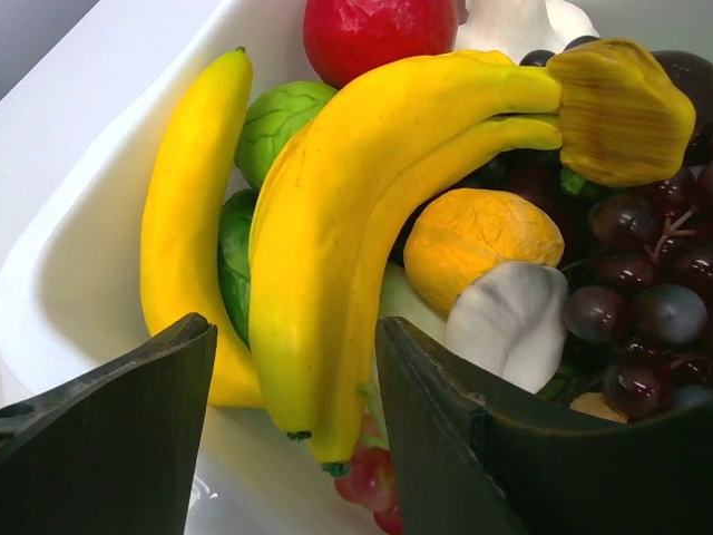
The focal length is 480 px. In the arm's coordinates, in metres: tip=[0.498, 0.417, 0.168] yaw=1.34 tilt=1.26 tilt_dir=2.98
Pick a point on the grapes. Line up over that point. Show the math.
Grapes: at (680, 302)
Where the gripper would land: (293, 324)
Gap right in the picture ≈ 0.119 m
Gap up in the picture ≈ 0.008 m
Picture right, in the arm's axes = (cos(yaw), sin(yaw)) = (cos(1.34), sin(1.34)) = (0.229, 0.973)
Picture up, in the arm's axes = (-sin(yaw), cos(yaw)) = (-0.973, 0.229)
Move = gap right · picture right + gap up · picture up = 0.119 · (0.229, 0.973) + 0.008 · (-0.973, 0.229) = (0.019, 0.118) m
Goal = tip + move = (0.498, 0.417) + (0.019, 0.118) = (0.517, 0.535) m
Length of the move = √(0.019² + 0.118²) = 0.120 m
Lined up before the move (within 0.02 m)? 0.120 ≥ 0.02, so no
